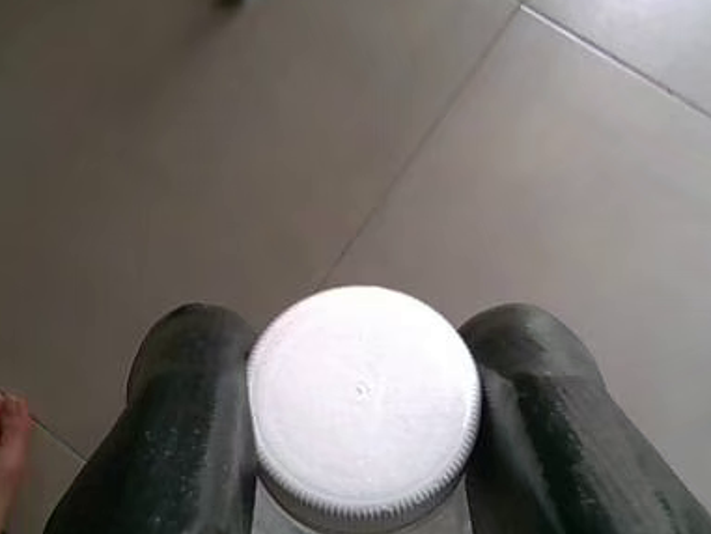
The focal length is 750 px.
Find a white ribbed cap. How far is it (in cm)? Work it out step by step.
Pixel: (361, 376)
Endpoints: (351, 288), (382, 531)
Span in the image = √((382 - 351)² + (531 - 288)²) = 245 px
Actual span ≈ 2.8 cm
Distance = focal length · actual span / span in the image = 750 · 2.8 / 245 = 8.6 cm
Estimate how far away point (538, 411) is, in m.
0.07
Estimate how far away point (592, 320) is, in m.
0.66
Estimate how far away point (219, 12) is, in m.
0.75
